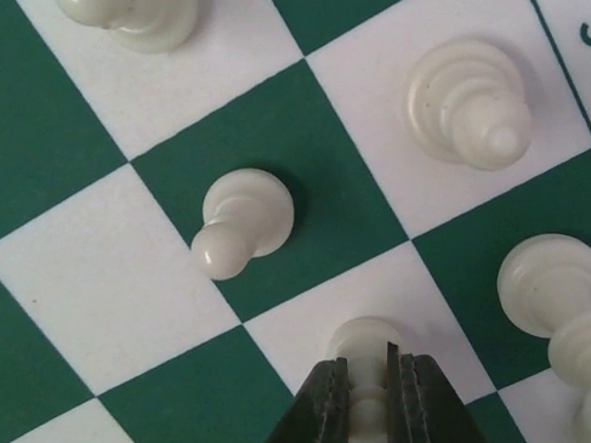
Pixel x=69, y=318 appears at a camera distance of 11.0 centimetres.
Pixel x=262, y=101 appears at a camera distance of 9.0 centimetres.
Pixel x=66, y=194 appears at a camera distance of 10.2 centimetres.
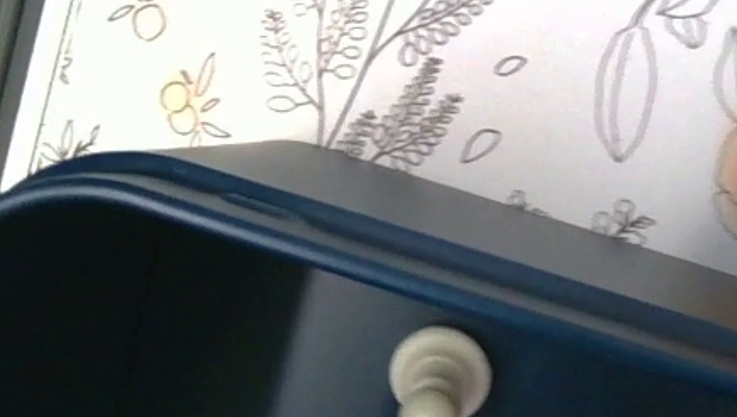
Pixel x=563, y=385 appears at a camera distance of 11.6 centimetres.
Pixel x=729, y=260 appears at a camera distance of 11.0 centimetres.
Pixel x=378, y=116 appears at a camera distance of 11.9 centimetres.
